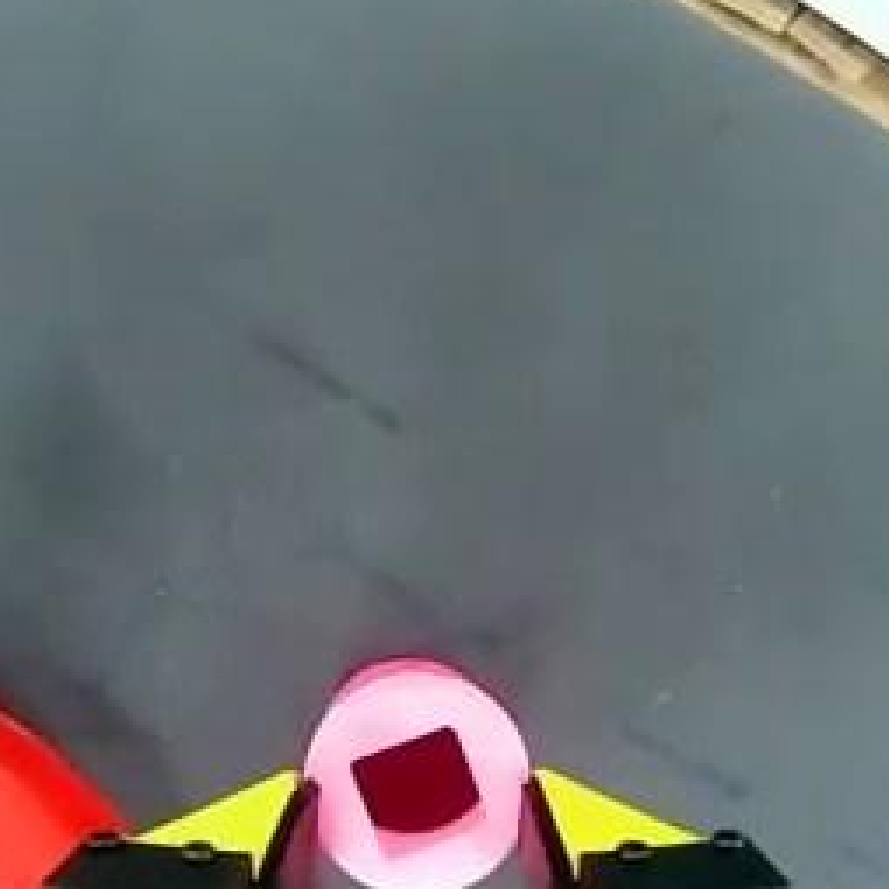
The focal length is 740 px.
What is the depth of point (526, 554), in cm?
16.0
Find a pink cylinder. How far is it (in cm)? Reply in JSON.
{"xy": [414, 820], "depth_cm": 9.8}
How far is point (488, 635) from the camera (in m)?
0.156
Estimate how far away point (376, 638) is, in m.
0.156
